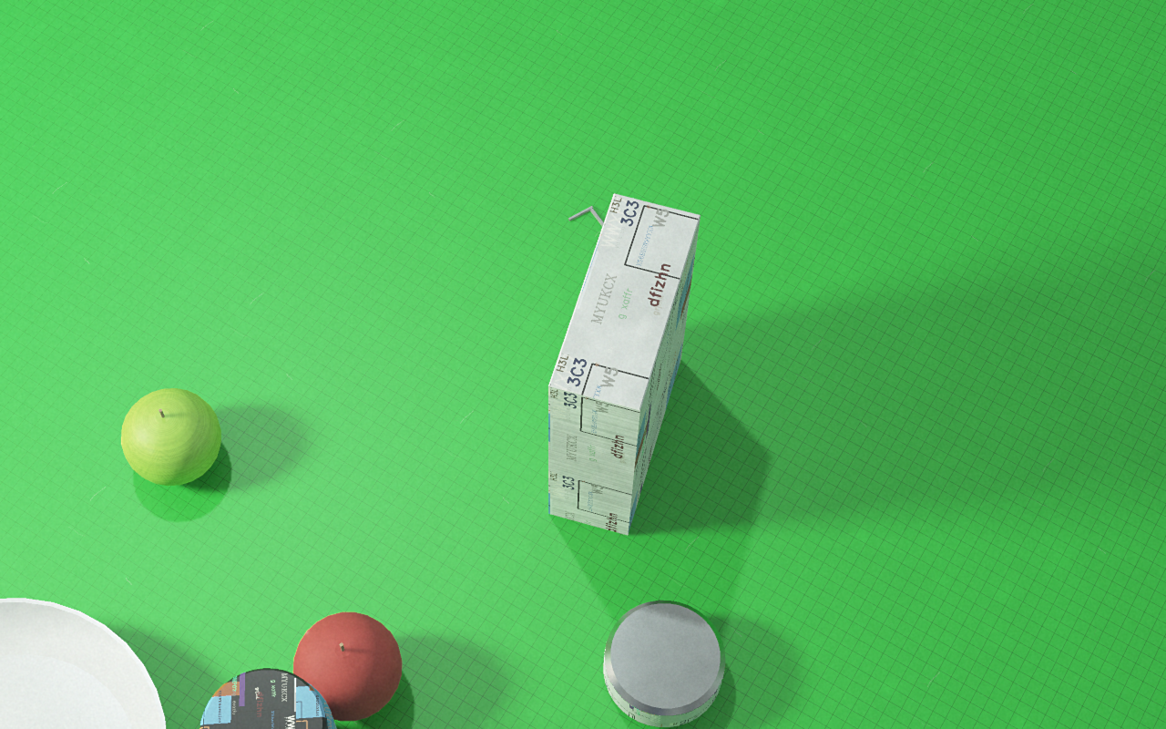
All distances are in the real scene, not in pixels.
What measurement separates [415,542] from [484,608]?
7.3 cm

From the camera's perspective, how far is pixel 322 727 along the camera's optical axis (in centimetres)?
113.3

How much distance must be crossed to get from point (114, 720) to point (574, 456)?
0.373m

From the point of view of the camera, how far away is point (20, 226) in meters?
1.456

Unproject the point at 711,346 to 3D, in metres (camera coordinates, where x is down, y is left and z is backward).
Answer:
(-0.014, -0.102, -1.414)

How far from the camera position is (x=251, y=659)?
1.286 m

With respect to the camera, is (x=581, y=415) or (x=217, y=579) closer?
(x=581, y=415)

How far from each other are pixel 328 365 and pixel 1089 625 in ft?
1.989

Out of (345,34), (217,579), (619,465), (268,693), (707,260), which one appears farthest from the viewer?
(345,34)

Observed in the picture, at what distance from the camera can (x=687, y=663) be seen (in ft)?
4.111

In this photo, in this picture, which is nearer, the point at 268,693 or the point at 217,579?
the point at 268,693

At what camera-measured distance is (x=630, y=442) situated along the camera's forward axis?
1.199 m

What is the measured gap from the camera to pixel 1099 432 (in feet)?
4.541

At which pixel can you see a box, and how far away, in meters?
[619, 363], 1.171 meters

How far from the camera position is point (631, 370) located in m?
1.168

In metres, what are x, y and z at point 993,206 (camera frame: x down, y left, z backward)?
(-0.131, -0.339, -1.482)

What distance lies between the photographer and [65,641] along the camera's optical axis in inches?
49.91

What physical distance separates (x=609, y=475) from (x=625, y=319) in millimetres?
127
